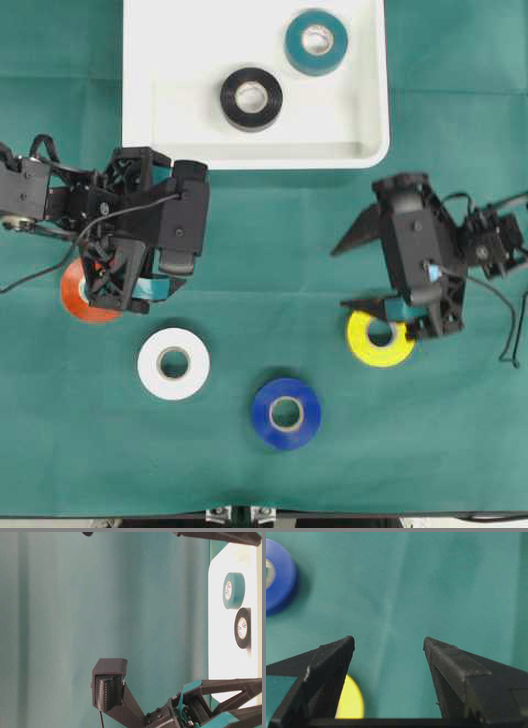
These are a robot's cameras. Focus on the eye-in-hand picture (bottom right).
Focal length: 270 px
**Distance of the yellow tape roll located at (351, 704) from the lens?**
22.4 cm

